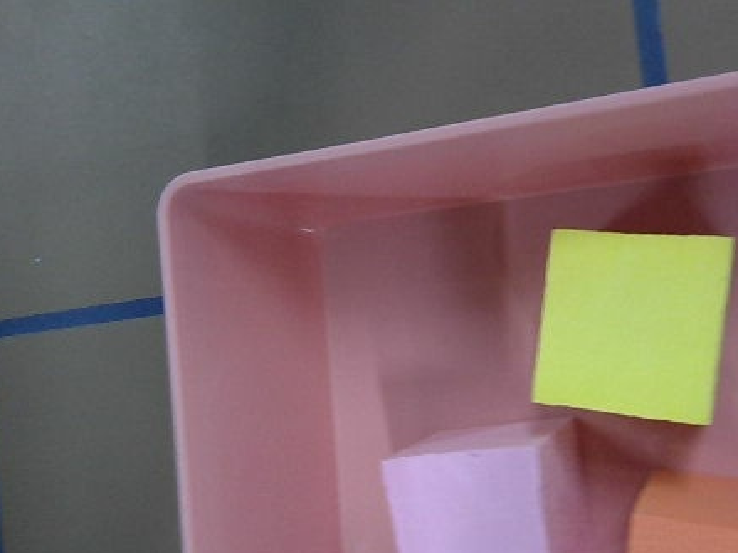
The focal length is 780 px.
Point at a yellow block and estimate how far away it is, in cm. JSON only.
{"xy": [634, 303], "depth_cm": 26.3}
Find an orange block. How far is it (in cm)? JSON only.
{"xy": [727, 552], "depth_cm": 25.4}
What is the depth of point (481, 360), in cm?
34.7
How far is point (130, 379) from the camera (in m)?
0.423
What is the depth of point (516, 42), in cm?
33.9
